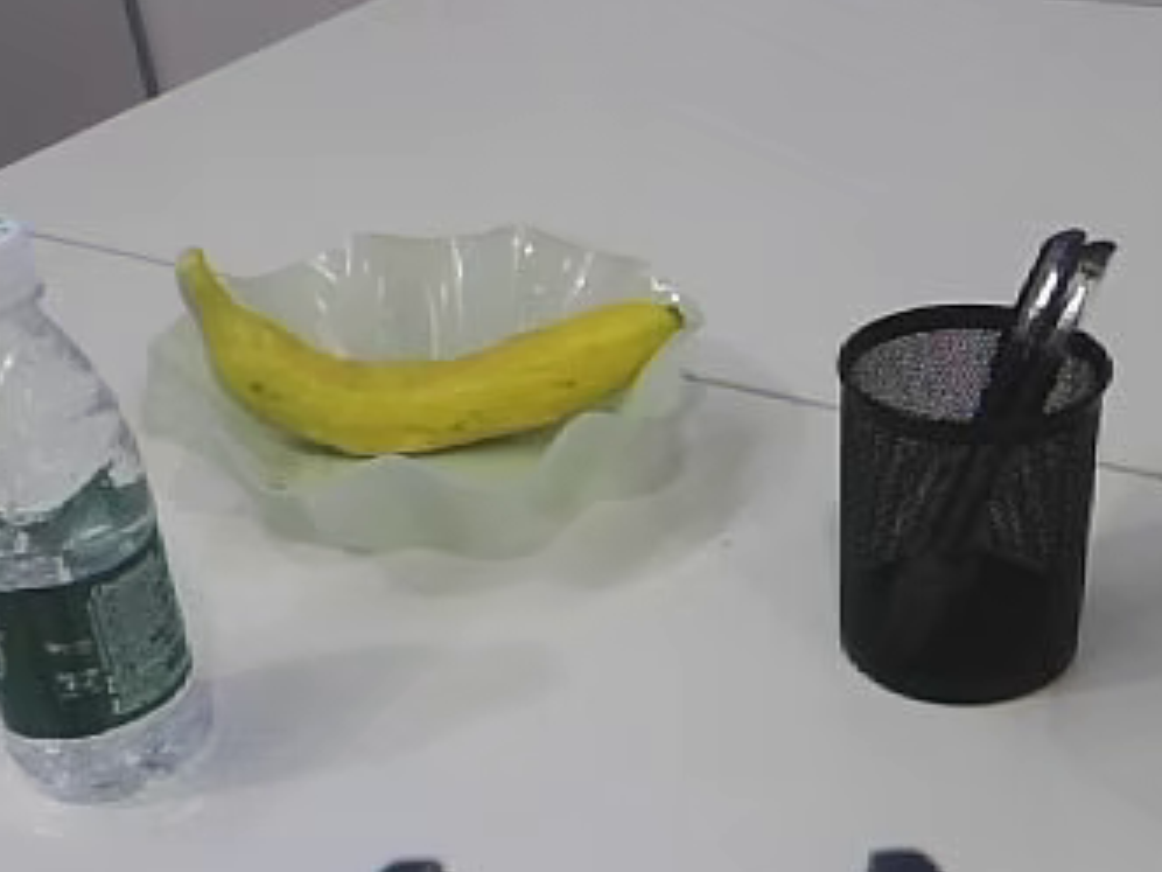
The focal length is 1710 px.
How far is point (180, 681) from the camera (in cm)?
53.4
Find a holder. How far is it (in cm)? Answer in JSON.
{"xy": [967, 506], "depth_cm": 50.8}
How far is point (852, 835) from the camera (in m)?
0.50
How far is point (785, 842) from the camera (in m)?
0.50
